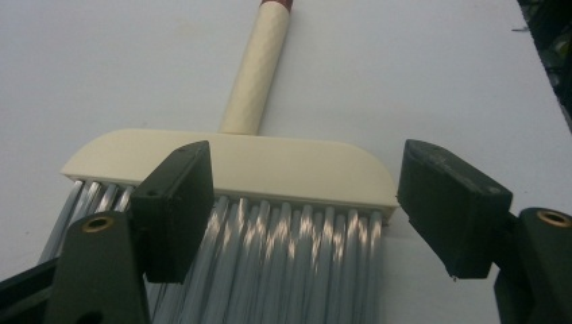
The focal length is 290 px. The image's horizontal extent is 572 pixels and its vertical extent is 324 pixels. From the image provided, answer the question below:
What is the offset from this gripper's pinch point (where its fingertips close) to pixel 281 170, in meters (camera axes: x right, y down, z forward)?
(-0.011, -0.003, 0.014)

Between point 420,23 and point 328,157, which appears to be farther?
point 420,23

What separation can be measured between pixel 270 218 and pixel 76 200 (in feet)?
0.31

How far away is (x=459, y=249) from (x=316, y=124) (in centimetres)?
11.3

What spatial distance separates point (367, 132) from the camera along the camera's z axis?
0.547 feet

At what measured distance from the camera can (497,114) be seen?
6.49 inches

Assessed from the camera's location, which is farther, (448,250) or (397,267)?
(397,267)

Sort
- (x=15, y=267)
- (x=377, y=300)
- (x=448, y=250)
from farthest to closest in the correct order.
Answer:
1. (x=15, y=267)
2. (x=377, y=300)
3. (x=448, y=250)

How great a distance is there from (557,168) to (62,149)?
0.903 feet

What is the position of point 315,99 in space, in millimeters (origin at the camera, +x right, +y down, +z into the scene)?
(18, -39, 183)

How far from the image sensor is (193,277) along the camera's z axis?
0.11 metres

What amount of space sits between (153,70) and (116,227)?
0.18 meters

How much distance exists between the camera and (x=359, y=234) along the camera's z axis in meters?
0.12

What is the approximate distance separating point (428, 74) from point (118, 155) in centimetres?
18.6

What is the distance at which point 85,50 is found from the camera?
23.3 cm

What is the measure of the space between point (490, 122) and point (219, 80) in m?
0.17

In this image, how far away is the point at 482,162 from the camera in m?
0.15

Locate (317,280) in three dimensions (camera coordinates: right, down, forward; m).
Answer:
(0.011, 0.042, 0.103)

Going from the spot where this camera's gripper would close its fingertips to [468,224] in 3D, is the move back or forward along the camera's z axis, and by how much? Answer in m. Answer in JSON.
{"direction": "back", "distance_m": 0.043}

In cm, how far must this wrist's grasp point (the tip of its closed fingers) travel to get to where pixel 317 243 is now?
2.6

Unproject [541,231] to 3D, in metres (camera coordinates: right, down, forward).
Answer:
(0.054, 0.015, 0.061)

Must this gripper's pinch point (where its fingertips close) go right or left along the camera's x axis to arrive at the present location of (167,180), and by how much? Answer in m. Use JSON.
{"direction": "left", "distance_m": 0.038}

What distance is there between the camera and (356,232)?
0.373 feet

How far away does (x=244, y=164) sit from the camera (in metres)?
0.13

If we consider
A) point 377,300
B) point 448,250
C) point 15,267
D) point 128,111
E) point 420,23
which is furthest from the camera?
point 420,23

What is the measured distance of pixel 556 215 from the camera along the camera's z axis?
66 millimetres
